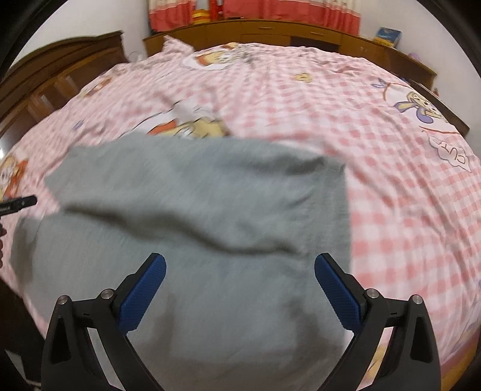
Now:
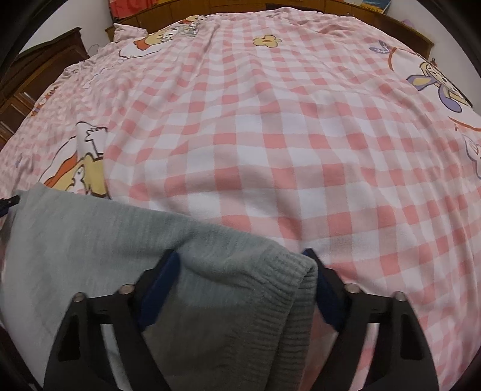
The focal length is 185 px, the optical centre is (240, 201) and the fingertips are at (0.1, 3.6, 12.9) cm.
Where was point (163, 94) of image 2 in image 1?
[247, 99]
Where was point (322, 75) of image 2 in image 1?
[337, 102]
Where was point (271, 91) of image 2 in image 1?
[313, 107]
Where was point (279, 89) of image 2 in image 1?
[316, 107]
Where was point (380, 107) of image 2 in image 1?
[369, 120]
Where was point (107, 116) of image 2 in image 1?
[203, 103]
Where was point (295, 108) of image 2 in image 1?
[325, 116]
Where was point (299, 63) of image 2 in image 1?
[324, 94]
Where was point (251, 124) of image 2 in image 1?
[306, 121]
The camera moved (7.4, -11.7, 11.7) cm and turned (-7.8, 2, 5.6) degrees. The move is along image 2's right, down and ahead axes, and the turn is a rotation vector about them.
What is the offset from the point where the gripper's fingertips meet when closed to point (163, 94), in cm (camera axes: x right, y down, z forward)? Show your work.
Match in image 1: (247, 99)
Lens distortion: too large to triangulate
Depth by eye ≈ 18.1 cm
Right of the camera ≈ -9.2 cm
Down from the camera ≈ -12.9 cm
Offset = (right, down, depth) - fingertips = (-9.2, -12.9, 18.1) - (0.1, 3.6, 12.9) = (-9.3, -16.5, 5.2) cm
Between the fingers? no
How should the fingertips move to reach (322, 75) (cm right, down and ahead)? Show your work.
Match in image 1: (337, 102)
Lens distortion: too large to triangulate
Depth by eye ≈ 17.5 cm
Right of the camera ≈ 10.2 cm
Down from the camera ≈ -15.8 cm
Offset = (right, down, depth) - fingertips = (10.2, -15.8, 17.5) - (0.1, 3.6, 12.9) = (10.1, -19.4, 4.6) cm
Between the fingers? no
